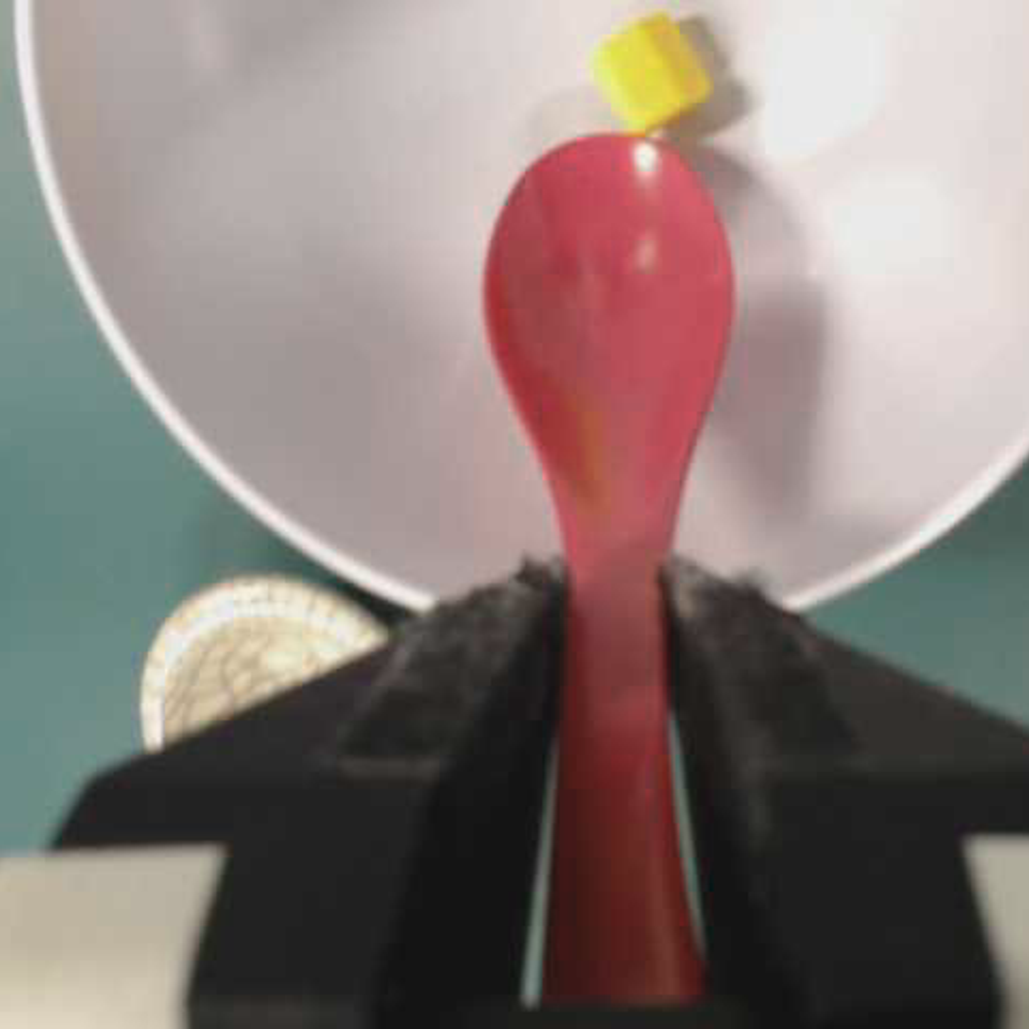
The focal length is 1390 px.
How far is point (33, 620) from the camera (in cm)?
30.4
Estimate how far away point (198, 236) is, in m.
0.21
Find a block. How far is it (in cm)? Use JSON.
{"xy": [650, 67], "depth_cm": 22.6}
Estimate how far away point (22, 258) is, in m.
0.27
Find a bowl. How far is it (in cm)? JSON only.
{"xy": [239, 281], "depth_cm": 21.5}
